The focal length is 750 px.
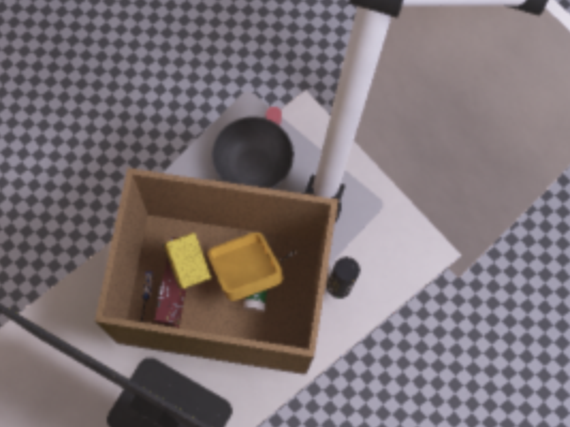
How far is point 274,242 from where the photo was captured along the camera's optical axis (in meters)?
1.613

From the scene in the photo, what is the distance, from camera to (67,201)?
2329mm

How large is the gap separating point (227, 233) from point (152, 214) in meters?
0.166

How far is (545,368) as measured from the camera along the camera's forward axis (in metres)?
2.203

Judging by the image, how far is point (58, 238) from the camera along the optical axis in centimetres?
228.6

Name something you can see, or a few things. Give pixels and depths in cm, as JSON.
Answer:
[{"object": "monitor", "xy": [173, 387], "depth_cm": 148.8}, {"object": "sponge", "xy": [186, 261], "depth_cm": 144.9}, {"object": "bowl", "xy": [252, 152], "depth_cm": 168.4}, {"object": "tray", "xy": [244, 265], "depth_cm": 152.8}]

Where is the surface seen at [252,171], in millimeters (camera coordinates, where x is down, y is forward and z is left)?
(-86, 1668, 72)

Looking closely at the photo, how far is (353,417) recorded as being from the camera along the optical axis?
212.8cm

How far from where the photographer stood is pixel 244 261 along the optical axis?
1.537 m

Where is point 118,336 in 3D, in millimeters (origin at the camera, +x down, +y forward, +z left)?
(239, 1430, 326)

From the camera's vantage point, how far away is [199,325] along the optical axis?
5.060 ft

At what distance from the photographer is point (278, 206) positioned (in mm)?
1462
